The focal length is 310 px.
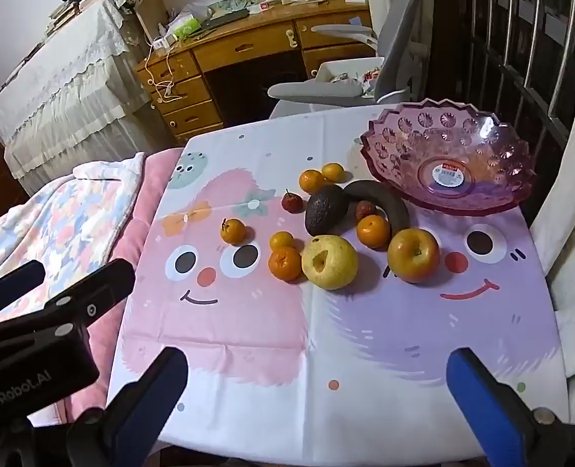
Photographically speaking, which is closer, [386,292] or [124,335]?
[386,292]

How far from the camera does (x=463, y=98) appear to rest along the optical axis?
898 mm

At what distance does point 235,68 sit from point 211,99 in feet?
1.003

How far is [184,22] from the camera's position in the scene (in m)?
1.242

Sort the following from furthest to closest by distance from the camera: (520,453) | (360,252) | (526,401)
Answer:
(360,252), (526,401), (520,453)

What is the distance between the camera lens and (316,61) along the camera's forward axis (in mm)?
1230

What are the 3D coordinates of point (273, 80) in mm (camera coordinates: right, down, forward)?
(-105, -941, 1727)

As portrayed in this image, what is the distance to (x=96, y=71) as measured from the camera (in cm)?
125.9

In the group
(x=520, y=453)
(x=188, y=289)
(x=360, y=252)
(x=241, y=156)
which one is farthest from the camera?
(x=241, y=156)

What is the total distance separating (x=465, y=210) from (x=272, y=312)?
0.928 feet

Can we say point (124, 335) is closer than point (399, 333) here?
No

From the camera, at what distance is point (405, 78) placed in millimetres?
714

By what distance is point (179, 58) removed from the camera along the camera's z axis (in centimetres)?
124.7

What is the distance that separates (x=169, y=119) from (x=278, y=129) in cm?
118.1

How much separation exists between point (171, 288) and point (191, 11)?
1618mm

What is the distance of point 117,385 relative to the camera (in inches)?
15.72

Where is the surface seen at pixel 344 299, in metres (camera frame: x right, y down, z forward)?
(0.073, 0.084, 0.385)

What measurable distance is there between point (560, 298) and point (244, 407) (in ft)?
1.474

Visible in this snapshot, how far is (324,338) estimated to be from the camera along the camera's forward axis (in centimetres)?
36.1

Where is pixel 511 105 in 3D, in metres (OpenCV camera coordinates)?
(0.531, -0.330, 0.559)

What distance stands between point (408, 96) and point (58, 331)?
87.9cm

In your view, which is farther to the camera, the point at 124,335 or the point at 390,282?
the point at 124,335

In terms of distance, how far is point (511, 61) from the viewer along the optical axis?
0.513 metres
